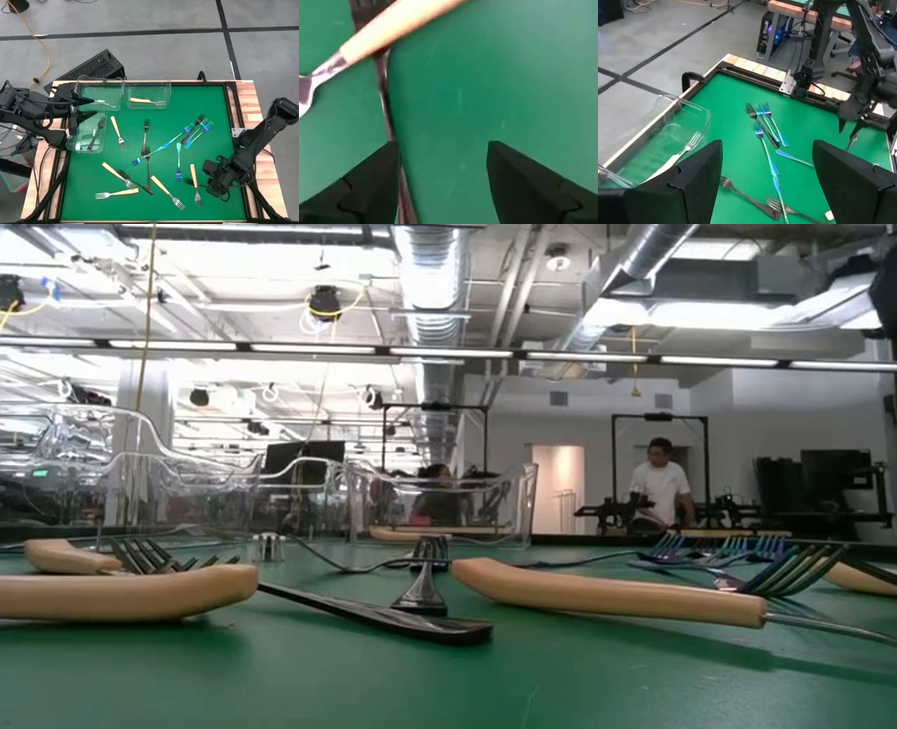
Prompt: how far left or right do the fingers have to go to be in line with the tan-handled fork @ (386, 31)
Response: Approximately 2.5 centimeters to the left.

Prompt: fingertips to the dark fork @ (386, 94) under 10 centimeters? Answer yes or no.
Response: Yes

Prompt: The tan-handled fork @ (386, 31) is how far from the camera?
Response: Around 14.2 centimeters.

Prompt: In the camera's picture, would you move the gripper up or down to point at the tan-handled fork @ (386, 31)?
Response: Up in the wrist-cam view.

